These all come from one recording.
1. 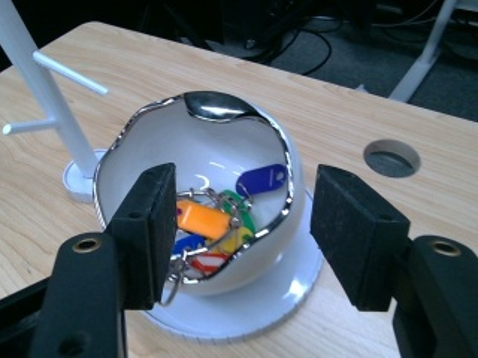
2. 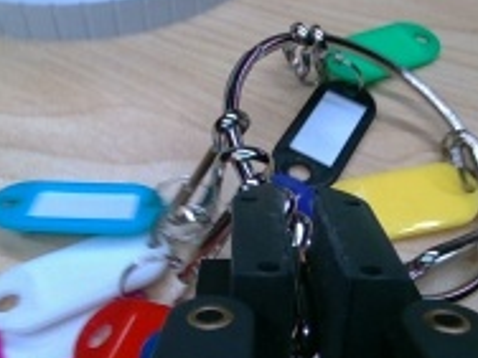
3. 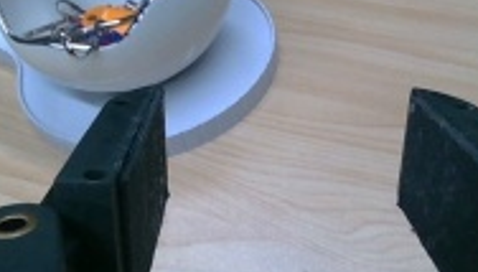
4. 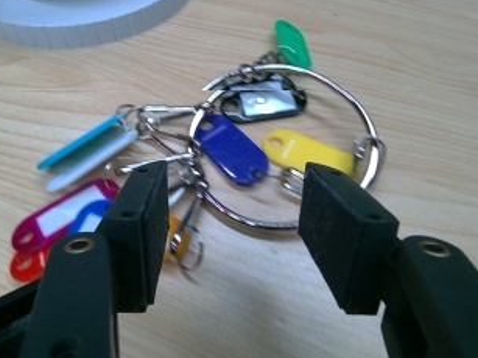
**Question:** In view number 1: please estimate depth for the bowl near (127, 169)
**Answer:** Around 23.1 centimeters

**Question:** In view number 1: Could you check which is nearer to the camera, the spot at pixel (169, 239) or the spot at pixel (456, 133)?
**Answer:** The spot at pixel (169, 239)

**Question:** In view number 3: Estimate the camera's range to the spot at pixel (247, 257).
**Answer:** Around 26.3 centimeters

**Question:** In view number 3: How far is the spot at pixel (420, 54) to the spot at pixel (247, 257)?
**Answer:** Around 16.9 centimeters

